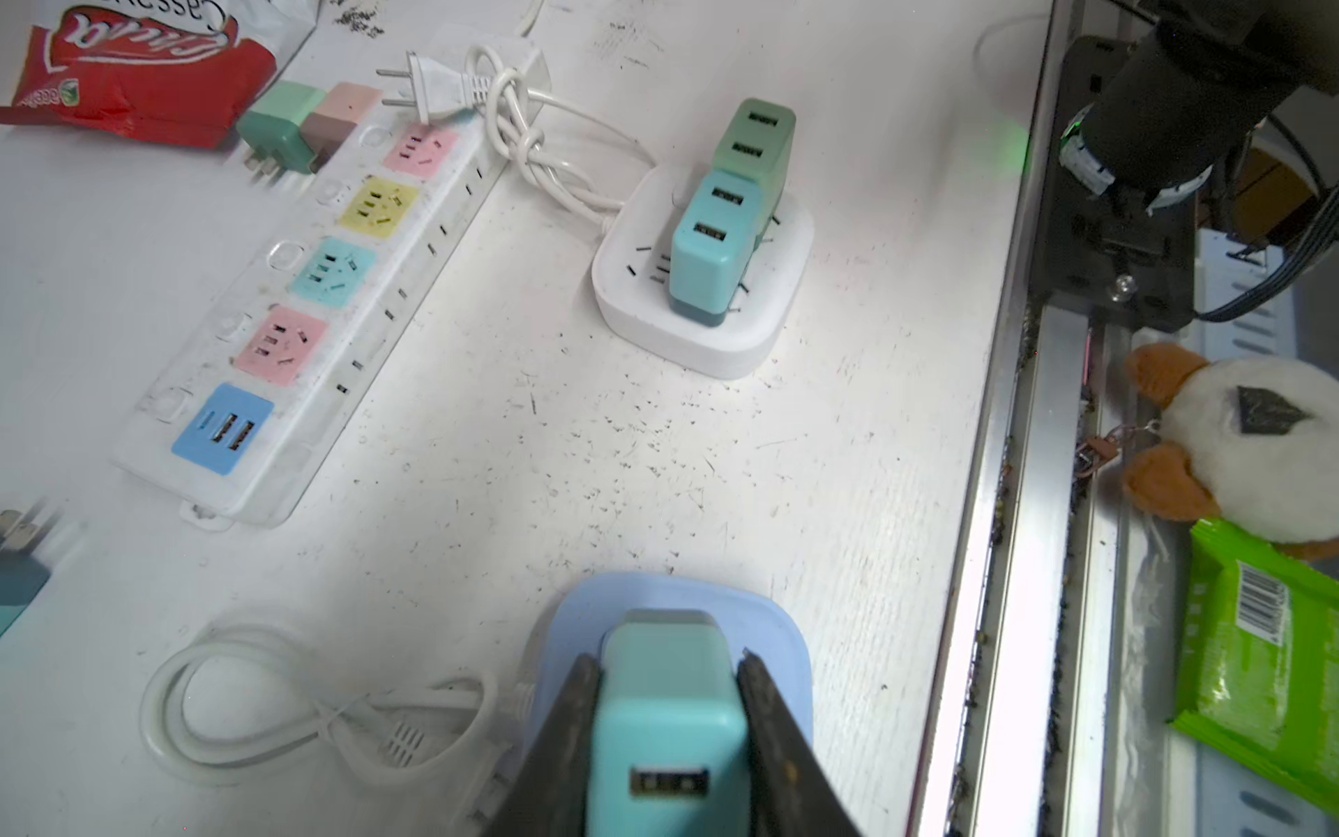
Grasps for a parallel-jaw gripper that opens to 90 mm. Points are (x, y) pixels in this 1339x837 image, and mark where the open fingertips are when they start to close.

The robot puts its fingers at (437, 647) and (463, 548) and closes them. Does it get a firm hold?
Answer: No

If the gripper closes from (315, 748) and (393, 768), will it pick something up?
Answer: No

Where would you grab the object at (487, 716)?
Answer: [[448, 712], [519, 714]]

